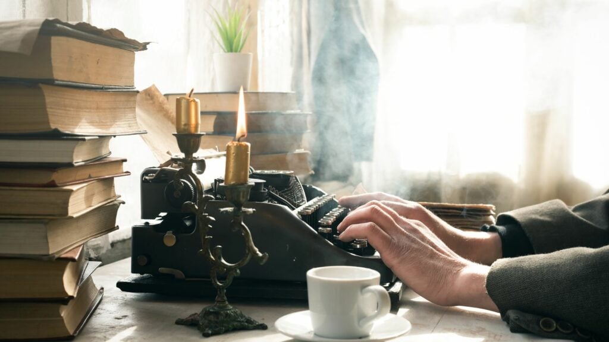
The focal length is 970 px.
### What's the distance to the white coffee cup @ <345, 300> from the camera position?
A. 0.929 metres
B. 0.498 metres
A. 0.929 metres

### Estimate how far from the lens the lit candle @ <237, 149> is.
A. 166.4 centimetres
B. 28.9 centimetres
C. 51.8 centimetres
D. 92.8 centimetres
D. 92.8 centimetres

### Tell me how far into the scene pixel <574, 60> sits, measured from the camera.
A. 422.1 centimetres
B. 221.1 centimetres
B. 221.1 centimetres

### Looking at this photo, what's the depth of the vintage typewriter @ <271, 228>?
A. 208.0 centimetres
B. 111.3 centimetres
B. 111.3 centimetres

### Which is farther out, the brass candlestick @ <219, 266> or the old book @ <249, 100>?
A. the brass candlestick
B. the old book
B. the old book

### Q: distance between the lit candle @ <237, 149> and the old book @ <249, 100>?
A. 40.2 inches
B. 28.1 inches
B. 28.1 inches

